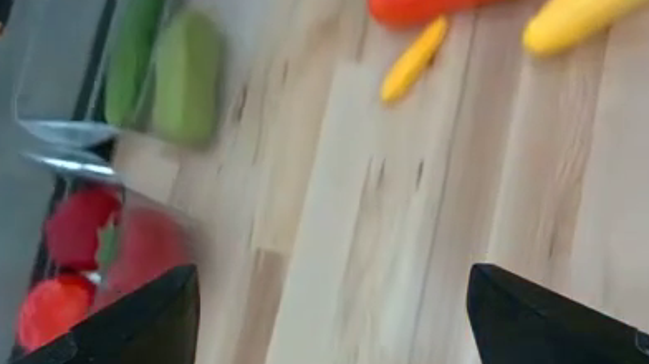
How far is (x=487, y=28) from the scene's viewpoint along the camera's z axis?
35.8cm

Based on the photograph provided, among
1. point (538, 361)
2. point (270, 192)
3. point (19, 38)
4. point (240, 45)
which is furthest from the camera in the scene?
point (19, 38)

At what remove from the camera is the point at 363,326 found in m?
0.344

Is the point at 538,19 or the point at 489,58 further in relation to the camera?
the point at 489,58

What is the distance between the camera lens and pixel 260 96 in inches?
17.09

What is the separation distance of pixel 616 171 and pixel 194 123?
0.954 ft

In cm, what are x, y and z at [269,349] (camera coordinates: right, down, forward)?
(-4.0, 11.8, 37.1)

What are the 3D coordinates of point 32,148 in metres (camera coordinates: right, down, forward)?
(-0.228, -0.027, 0.401)

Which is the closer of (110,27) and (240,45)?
(240,45)

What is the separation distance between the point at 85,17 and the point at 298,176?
0.263 metres

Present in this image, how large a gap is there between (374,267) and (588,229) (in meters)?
0.125

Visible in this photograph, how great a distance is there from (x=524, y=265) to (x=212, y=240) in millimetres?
229

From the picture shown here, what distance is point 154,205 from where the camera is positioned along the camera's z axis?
0.391 m

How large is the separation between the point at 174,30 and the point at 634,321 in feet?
1.232

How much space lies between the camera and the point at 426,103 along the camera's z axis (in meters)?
0.364

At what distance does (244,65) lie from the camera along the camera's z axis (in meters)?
0.452

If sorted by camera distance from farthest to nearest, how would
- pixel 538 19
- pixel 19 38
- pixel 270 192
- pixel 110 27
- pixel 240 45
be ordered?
pixel 19 38
pixel 110 27
pixel 240 45
pixel 270 192
pixel 538 19

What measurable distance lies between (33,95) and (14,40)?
7.832 ft

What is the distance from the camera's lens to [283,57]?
0.433m

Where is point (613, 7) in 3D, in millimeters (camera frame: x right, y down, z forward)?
(154, -94, 301)

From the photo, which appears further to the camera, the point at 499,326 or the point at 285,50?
the point at 285,50

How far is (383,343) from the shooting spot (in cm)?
33.5

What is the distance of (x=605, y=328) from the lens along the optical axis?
3.09 inches
